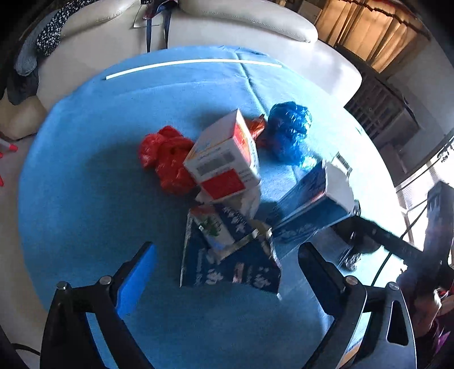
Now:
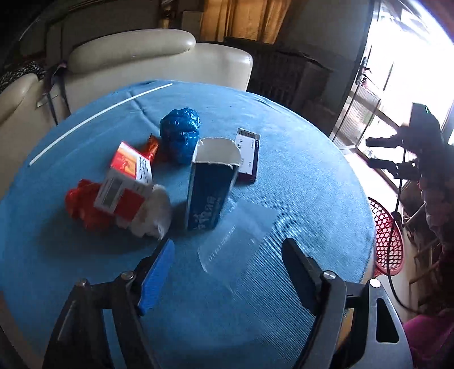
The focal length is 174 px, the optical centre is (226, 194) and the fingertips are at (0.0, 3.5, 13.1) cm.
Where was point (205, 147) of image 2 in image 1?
[330, 177]
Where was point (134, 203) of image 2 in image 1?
[230, 186]
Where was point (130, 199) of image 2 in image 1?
[230, 181]
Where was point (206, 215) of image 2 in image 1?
[290, 234]
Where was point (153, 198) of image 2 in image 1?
[252, 192]
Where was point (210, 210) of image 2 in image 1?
[298, 232]
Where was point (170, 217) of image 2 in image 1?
[254, 214]
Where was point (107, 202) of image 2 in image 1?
[201, 169]
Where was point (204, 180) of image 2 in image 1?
[320, 210]
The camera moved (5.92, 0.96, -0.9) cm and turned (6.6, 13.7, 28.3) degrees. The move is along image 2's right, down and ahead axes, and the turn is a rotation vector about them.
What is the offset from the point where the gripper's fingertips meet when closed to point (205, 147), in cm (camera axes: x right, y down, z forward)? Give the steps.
Same point in image 1: (330, 177)
Lens distortion: too large to triangulate
Depth by eye ≈ 14.1 cm
Right of the camera = (x - centre x) * depth / focal length = (205 - 226) * 14.1 / 174 = -1.7 cm
Down from the camera = (y - centre y) * depth / focal length = (147 - 194) * 14.1 / 174 = -3.8 cm
From the fingertips = (right, down, depth) - fingertips = (-1.7, -3.8, 14.1) - (0.0, 3.5, 13.1) = (-1.7, -7.3, 1.0) cm
Between the fingers? no
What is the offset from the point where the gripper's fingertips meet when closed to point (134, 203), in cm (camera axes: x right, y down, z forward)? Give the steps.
Same point in image 1: (230, 186)
Lens distortion: too large to triangulate
Depth by eye ≈ 14.3 cm
Right of the camera ≈ -8.4 cm
Down from the camera ≈ 0.8 cm
From the fingertips = (right, down, depth) - fingertips = (-8.4, 0.8, 14.3) - (0.0, 3.5, 13.1) = (-8.4, -2.7, 1.2) cm
Between the fingers? no
